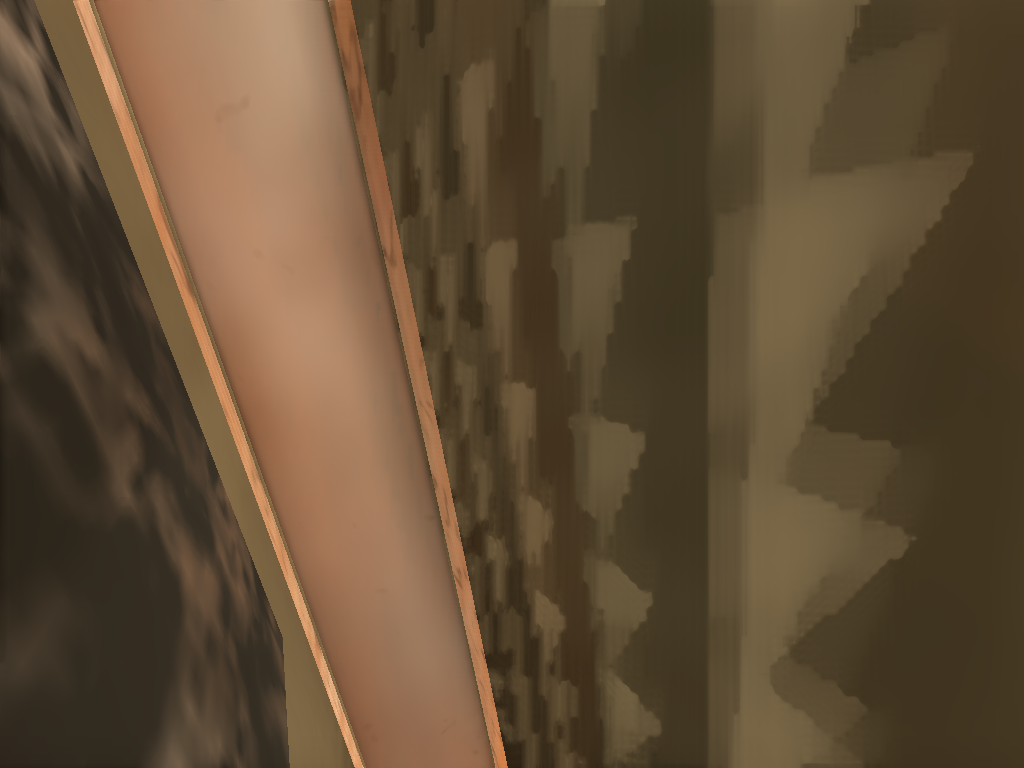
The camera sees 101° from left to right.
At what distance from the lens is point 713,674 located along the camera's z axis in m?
0.122

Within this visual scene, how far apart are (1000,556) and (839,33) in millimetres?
80

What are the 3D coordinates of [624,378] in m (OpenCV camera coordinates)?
(0.032, -0.002, 0.121)

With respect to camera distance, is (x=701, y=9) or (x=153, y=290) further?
(x=153, y=290)

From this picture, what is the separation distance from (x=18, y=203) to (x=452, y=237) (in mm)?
137

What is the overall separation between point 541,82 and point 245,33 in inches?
9.55

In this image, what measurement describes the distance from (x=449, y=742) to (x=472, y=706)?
4.1 centimetres

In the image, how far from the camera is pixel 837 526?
0.081 m

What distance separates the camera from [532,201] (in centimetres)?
13.6

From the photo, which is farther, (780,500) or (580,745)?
(580,745)

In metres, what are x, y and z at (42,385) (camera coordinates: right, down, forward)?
(-0.083, 0.000, 0.074)

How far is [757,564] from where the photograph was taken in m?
0.099

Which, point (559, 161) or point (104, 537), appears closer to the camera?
point (104, 537)

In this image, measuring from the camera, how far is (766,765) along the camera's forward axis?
113mm

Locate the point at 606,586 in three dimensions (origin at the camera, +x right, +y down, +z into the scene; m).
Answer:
(0.036, 0.077, 0.161)

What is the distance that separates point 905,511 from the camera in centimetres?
7.0

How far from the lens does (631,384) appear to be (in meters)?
0.119

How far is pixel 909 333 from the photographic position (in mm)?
64

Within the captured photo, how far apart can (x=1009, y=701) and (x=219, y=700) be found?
0.162 m

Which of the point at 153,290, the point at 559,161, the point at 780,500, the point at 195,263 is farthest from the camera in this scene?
the point at 195,263

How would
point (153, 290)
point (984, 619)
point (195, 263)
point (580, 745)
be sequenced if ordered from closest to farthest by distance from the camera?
1. point (984, 619)
2. point (153, 290)
3. point (580, 745)
4. point (195, 263)

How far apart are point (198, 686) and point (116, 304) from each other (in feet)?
0.346

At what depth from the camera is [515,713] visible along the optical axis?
0.333 meters
